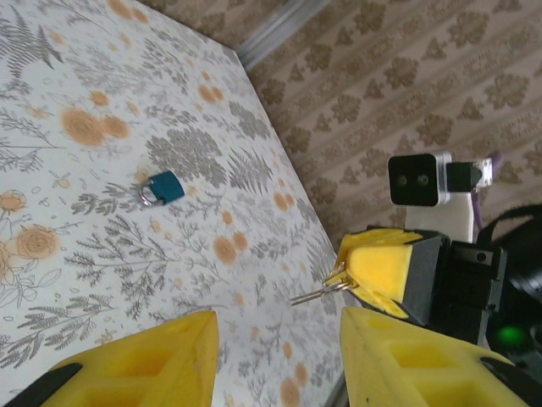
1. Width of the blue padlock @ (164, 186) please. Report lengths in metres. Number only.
0.035
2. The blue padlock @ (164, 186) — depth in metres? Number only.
0.389
